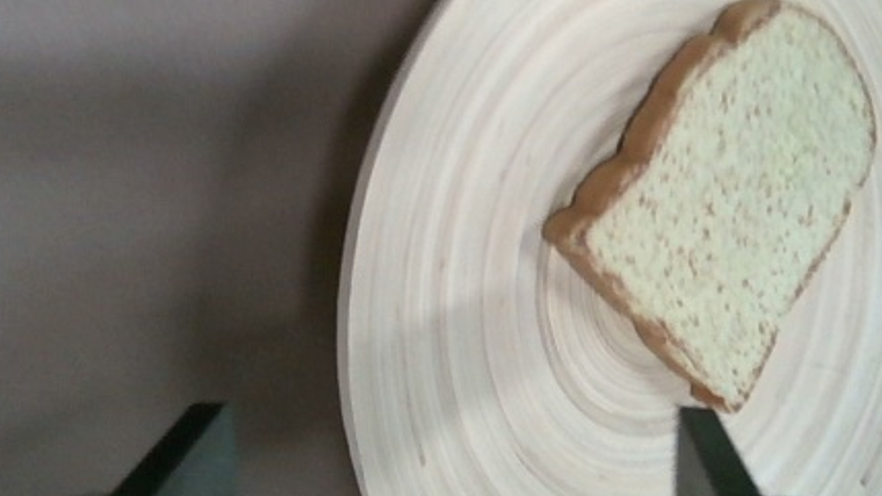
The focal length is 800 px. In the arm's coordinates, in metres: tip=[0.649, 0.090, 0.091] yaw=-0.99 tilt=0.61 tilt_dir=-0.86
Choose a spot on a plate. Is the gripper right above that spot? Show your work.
Plate: at (508, 414)
Where the gripper would land: (340, 389)
Error right in the image ≈ 0.067 m
Error up in the image ≈ -0.026 m
Image right, in the arm's axes = (cos(yaw), sin(yaw)) = (cos(-0.99), sin(-0.99)) = (0.549, -0.836)
Image up, in the arm's axes = (-sin(yaw), cos(yaw)) = (0.836, 0.549)
Move = error right × image right + error up × image up = 0.067 × (0.549, -0.836) + (-0.026) × (0.836, 0.549) = (0.015, -0.070) m
Goal = tip + move = (0.649, 0.090) + (0.015, -0.070) = (0.664, 0.020) m
Length of the move = √(0.015² + (-0.070)²) = 0.072 m
Lined up (within 0.02 m)? 0.072 ≥ 0.02, so no
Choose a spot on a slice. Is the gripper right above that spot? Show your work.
Slice: at (700, 229)
Where the gripper would land: (340, 389)
Error right in the image ≈ 0.144 m
Error up in the image ≈ 0.032 m
Image right, in the arm's axes = (cos(yaw), sin(yaw)) = (cos(-0.99), sin(-0.99)) = (0.549, -0.836)
Image up, in the arm's axes = (-sin(yaw), cos(yaw)) = (0.836, 0.549)
Move = error right × image right + error up × image up = 0.144 × (0.549, -0.836) + 0.032 × (0.836, 0.549) = (0.106, -0.103) m
Goal = tip + move = (0.649, 0.090) + (0.106, -0.103) = (0.755, -0.013) m
Length of the move = √(0.106² + (-0.103)²) = 0.148 m
Lined up (within 0.02 m)? 0.148 ≥ 0.02, so no
